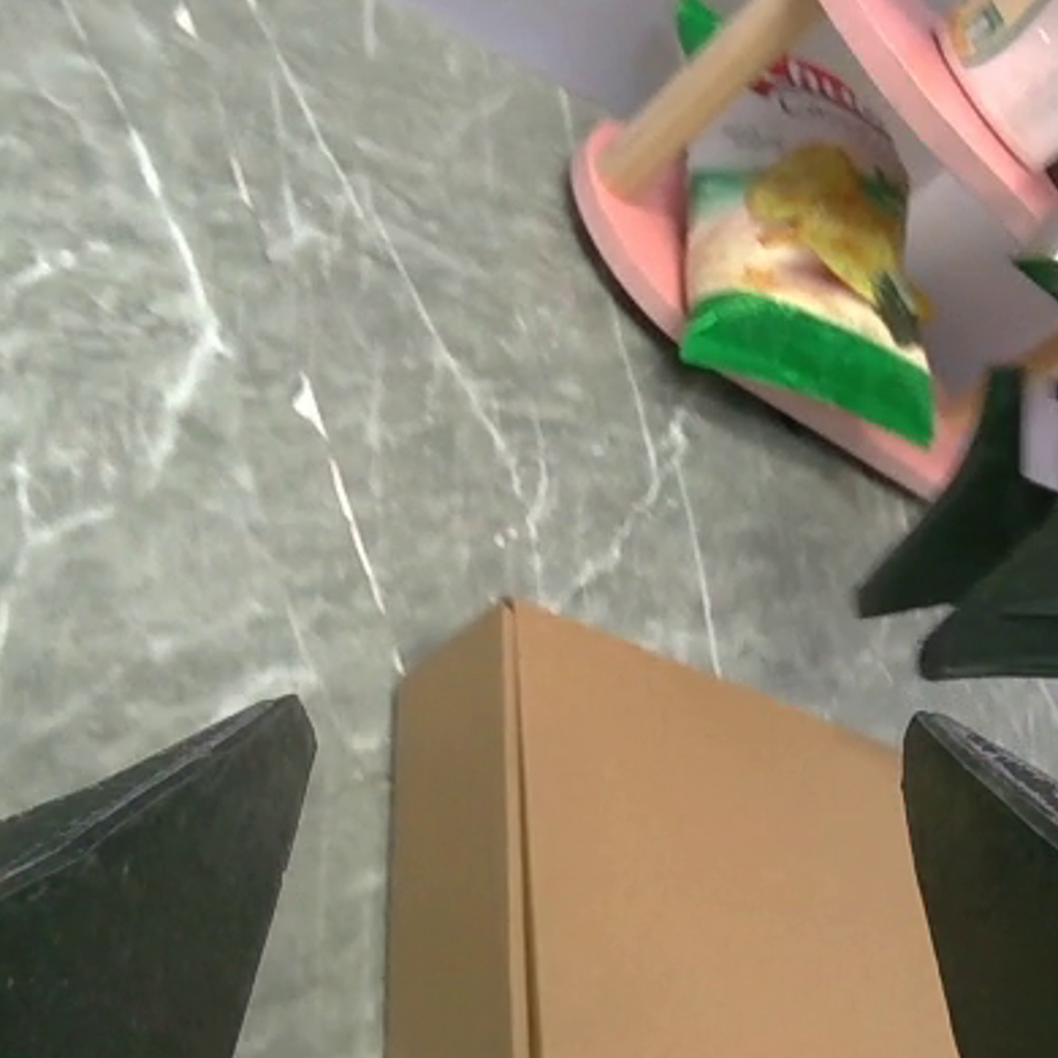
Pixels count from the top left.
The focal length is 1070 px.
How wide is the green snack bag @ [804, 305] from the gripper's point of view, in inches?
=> About 4.9in, judging by the image.
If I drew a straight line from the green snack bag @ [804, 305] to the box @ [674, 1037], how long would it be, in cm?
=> Close to 40.0cm.
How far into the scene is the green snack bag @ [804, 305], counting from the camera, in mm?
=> 565mm, roughly.
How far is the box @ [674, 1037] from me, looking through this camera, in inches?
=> Its depth is about 11.3in.
